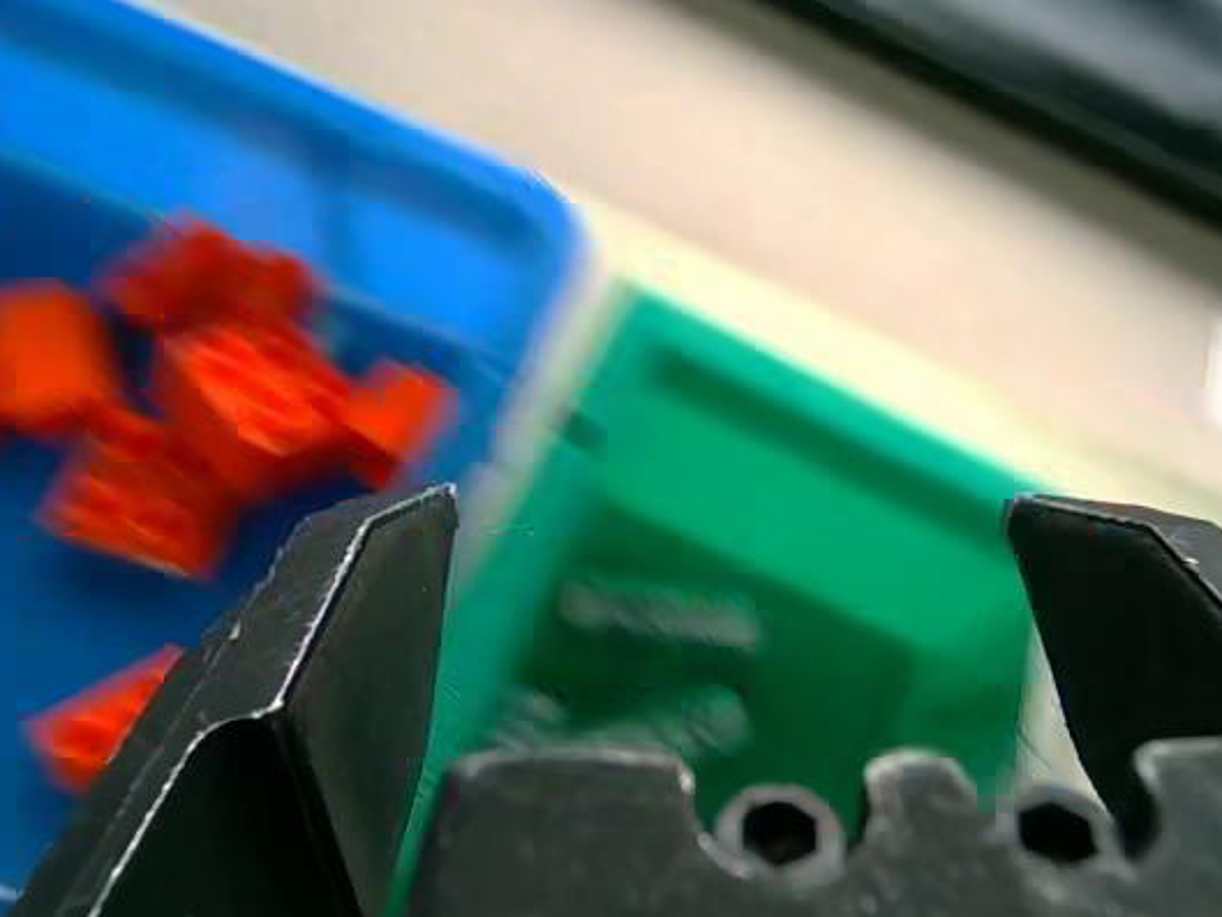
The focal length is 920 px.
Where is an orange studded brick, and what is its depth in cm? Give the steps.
Position in the image: (139, 497)
Edge pixels: (125, 558), (168, 431)
Apparent span = √((168 - 125)² + (558 - 431)²) = 134 px
Actual span ≈ 3.3 cm
Depth = focal length × actual span / apparent span = 920 × 3.3 / 134 = 22.7 cm
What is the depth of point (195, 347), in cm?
22.7
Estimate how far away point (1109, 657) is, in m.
0.078
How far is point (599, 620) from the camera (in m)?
0.244
